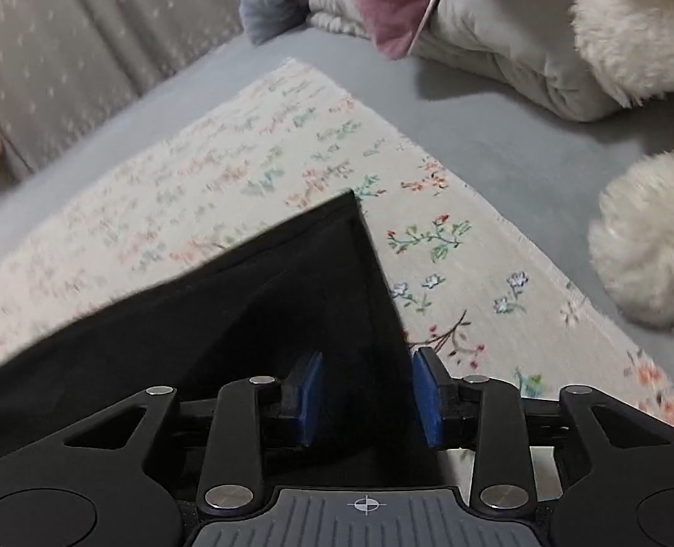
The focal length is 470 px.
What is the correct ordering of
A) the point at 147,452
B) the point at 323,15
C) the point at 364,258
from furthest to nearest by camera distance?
the point at 323,15 → the point at 364,258 → the point at 147,452

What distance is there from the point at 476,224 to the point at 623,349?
107mm

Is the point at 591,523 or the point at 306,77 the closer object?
the point at 591,523

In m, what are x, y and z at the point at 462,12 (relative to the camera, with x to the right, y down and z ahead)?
(0.080, -0.171, 0.263)

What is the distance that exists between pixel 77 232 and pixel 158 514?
0.632 metres

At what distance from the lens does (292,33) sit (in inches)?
33.13

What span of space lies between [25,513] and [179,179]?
1.648 feet

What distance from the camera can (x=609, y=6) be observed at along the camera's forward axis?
0.162 m

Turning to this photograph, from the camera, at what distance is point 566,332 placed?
0.171 m

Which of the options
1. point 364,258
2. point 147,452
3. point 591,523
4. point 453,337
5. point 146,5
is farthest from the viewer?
point 146,5

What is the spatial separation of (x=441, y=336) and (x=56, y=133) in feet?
8.079

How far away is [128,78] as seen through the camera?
1962 millimetres

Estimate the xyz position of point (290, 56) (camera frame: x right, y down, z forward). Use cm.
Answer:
(-7.9, -34.2, 68.3)

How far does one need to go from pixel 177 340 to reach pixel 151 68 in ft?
6.881

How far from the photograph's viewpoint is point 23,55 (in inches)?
68.62

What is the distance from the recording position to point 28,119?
6.329 ft

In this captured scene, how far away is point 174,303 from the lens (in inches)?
12.46

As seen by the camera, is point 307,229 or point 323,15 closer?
point 307,229

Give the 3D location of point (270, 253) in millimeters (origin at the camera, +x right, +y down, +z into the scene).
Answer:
(-44, -13, 306)

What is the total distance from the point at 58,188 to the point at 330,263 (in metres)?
0.951

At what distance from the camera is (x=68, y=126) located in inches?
79.09

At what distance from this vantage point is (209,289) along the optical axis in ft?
1.006

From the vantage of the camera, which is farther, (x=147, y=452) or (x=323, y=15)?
(x=323, y=15)
